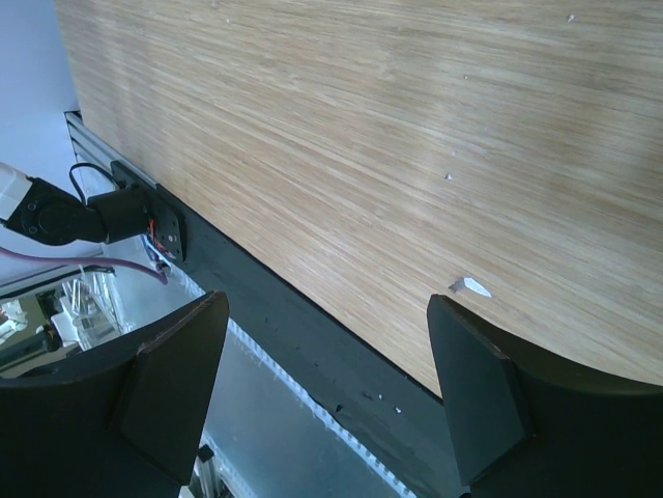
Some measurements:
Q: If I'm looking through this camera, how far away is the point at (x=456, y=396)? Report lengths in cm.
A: ~11.2 cm
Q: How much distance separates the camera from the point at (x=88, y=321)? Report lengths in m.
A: ~1.183 m
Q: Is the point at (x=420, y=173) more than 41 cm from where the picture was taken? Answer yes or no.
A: No
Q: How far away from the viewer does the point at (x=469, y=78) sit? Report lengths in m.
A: ~0.186 m
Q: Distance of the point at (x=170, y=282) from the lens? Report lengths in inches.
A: ~22.9 in
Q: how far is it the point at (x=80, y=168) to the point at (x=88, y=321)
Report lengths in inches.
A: ~25.2 in
